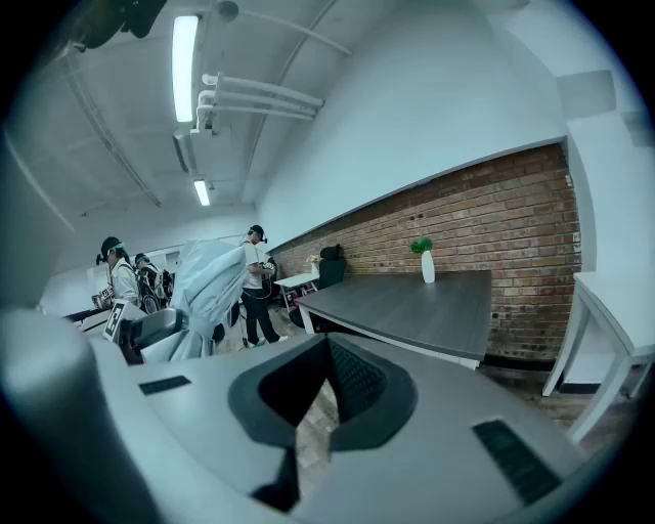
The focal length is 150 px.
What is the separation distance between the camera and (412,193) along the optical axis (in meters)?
1.06

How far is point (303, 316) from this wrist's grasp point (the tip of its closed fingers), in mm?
1227

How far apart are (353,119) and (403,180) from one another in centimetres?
81.5

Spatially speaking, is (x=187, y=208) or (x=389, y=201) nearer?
(x=389, y=201)

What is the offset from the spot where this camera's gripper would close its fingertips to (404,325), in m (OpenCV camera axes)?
(0.302, 0.209, 0.417)

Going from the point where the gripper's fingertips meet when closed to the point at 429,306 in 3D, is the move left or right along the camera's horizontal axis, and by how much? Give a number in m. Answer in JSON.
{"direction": "right", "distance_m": 0.463}

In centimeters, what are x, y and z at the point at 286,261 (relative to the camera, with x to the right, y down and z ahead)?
(-97.7, 9.6, 356.4)

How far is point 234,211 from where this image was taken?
13.186 feet

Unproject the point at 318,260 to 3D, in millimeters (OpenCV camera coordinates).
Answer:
(-124, 43, 2201)

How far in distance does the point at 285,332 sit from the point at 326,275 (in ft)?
3.76

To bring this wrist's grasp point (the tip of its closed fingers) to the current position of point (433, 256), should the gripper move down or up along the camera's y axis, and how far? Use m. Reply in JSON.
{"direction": "up", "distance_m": 0.061}

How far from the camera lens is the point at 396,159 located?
3.177 feet

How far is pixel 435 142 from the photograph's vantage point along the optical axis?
28.42 inches

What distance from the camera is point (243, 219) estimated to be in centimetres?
411.0

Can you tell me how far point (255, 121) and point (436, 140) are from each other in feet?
8.18

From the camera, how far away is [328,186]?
1649 millimetres

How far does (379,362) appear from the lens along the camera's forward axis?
66 mm

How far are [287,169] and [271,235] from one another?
173.0 cm

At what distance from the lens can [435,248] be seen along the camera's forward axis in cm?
100.7

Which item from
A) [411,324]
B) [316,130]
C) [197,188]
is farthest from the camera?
[197,188]

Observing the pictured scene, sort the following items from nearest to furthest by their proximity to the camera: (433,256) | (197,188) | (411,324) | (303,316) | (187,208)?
(411,324) → (433,256) → (303,316) → (197,188) → (187,208)

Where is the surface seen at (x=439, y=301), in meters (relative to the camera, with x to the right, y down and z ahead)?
(0.524, 0.206, 0.613)

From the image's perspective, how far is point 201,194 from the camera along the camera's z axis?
267.9 centimetres

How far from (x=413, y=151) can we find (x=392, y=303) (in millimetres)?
1000

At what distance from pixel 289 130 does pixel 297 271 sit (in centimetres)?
258.9

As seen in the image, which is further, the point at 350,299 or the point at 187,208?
the point at 187,208
